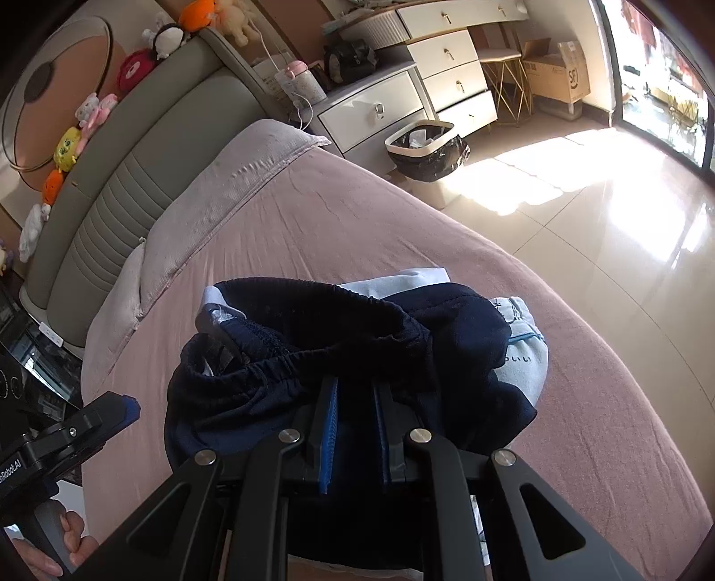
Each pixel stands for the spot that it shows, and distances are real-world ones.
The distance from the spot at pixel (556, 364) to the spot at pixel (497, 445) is 12.3cm.
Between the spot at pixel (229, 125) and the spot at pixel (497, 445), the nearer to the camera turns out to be the spot at pixel (497, 445).
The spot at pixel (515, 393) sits 8.5cm from the camera.
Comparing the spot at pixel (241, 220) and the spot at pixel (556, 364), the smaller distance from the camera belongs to the spot at pixel (556, 364).
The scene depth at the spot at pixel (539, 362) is 11.3cm.
